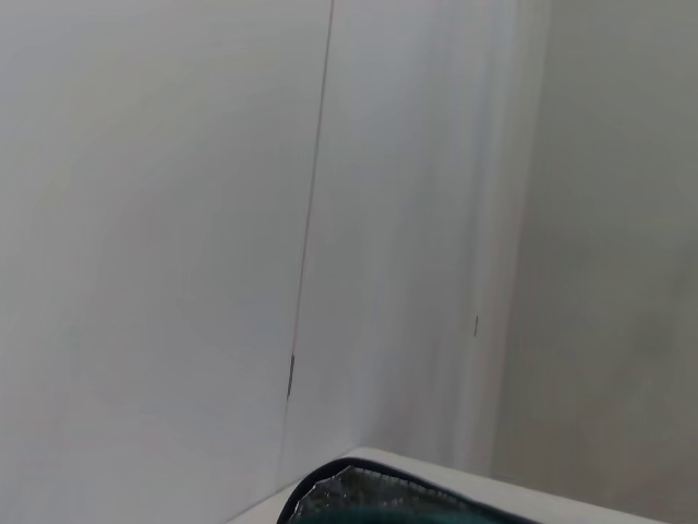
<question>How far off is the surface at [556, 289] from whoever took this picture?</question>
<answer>169.0 cm</answer>
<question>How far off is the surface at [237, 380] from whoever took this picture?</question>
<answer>60.6 cm</answer>
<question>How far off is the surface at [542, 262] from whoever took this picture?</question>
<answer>170.7 cm</answer>
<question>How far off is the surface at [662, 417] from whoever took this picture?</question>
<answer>157.8 cm</answer>
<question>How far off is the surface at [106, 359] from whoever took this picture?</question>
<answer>45.7 cm</answer>
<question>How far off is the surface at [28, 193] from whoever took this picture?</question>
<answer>38.4 cm</answer>
